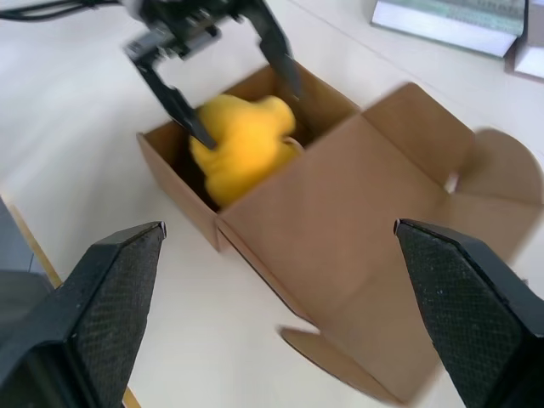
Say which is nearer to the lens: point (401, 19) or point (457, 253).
point (457, 253)
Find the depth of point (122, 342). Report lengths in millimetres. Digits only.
71
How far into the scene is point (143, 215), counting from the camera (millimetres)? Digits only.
264
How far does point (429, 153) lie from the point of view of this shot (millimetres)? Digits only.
270
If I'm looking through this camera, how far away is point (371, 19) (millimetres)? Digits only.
416
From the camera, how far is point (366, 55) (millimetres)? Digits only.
390
